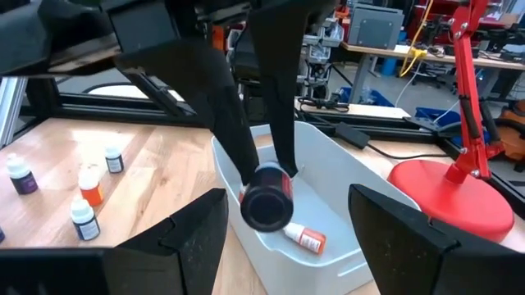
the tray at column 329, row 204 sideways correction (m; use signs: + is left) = -0.07
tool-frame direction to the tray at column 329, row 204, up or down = down
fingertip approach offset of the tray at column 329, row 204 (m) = 0.19
